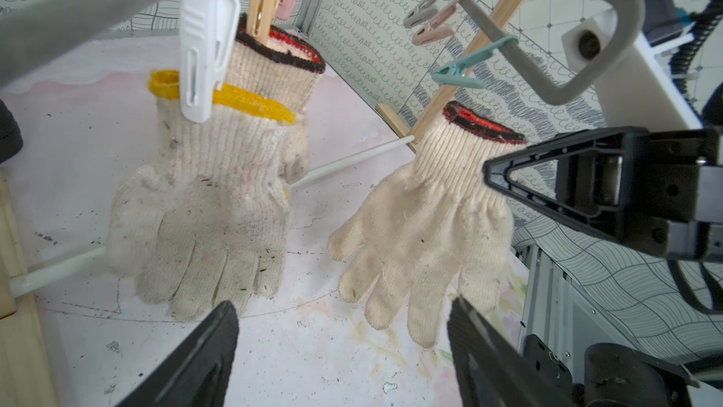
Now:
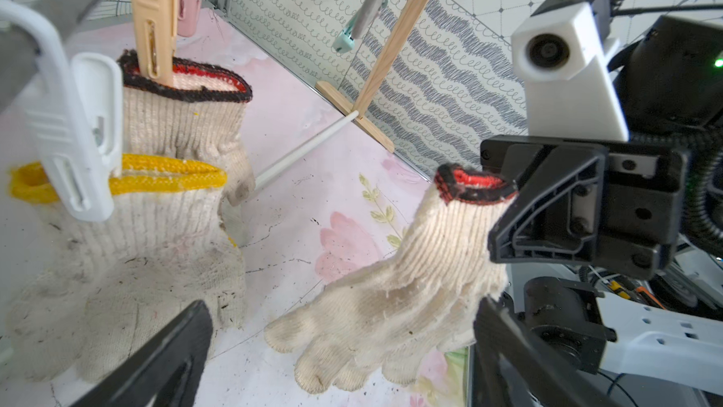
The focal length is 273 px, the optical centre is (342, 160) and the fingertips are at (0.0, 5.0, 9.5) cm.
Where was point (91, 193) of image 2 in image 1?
[201, 90]
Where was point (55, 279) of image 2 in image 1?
[153, 174]
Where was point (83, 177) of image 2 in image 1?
[201, 73]
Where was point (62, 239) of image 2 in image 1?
[167, 138]
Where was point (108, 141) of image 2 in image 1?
[220, 59]
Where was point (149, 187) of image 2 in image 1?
[238, 105]
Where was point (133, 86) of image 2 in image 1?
[239, 39]
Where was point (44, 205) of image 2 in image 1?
[166, 100]
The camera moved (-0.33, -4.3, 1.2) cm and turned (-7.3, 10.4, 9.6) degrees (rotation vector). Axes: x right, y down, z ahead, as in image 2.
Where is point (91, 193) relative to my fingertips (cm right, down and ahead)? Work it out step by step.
Match in image 1: (201, 90)
Lens distortion: small
Without the rotation = (201, 90) rotated by (7.3, -10.4, -9.6) degrees = (108, 74)
Parallax in y = 74 - 193 = -119 px
Pixels from centre = 74 - 160 = -86 px
Depth = (focal length × move down - pixels from centre × move ahead) / parallax = (273 × (-4.3) - (-86) × 1.2) / (-119) = (-1173.9 - (-103.2)) / (-119) = -1070.7 / (-119) = 9.0 cm
Right of the camera = (x - centre x) × depth / focal length = (91 - 342) × 9.0 / 273 = -8.3 cm
Down from the camera = (y - centre y) × depth / focal length = (193 - 160) × 9.0 / 273 = 1.1 cm
From the fingertips = (right, down, depth) - fingertips = (-8.3, 1.1, 9.0) - (0.0, 5.0, 9.5) = (-8.3, -3.9, -0.5) cm
Is that point where the fingertips would close? no
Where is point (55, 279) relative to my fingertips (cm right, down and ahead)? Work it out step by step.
Match in image 1: (153, 174)
Lens distortion: small
Without the rotation = (153, 174) rotated by (7.3, -10.4, -9.6) degrees = (73, 180)
Parallax in y = 180 - 279 = -99 px
Pixels from centre = 180 - 160 = 20 px
Depth = (focal length × move down - pixels from centre × move ahead) / parallax = (273 × (-4.3) - 20 × 1.2) / (-99) = (-1173.9 - 24) / (-99) = -1197.9 / (-99) = 12.1 cm
Right of the camera ≈ -12.7 cm
Down from the camera ≈ 4.9 cm
From the fingertips = (right, down, depth) - fingertips = (-12.7, 4.9, 12.1) - (0.0, 5.0, 9.5) = (-12.7, -0.1, 2.6) cm
Is that point where the fingertips would close? no
